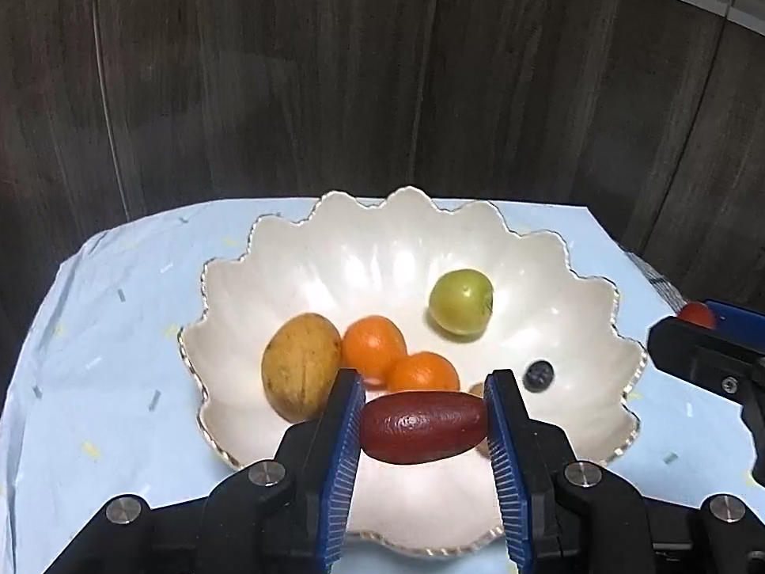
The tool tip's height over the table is 164mm.
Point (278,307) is 18mm above the table.
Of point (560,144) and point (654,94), point (560,144) is lower.
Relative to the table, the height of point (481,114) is 33mm.
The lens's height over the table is 273mm.
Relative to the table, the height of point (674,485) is 0mm.
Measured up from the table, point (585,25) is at 195mm.
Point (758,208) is 97mm above the table.
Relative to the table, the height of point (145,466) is 0mm.
